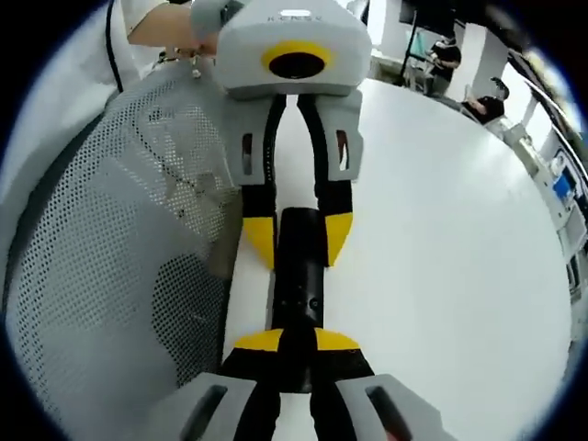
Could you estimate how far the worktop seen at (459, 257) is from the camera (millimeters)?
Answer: Approximately 166 mm.
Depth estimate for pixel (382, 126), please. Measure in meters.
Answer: The camera is 0.287 m from pixel (382, 126).
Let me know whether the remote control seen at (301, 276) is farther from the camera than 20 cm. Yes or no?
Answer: No
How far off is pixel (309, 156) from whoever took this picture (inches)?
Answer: 9.2 in or so.
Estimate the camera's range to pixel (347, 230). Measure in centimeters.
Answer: 14.3 cm from the camera.
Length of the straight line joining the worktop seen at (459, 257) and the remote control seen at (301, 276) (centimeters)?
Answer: Around 18.8 cm.
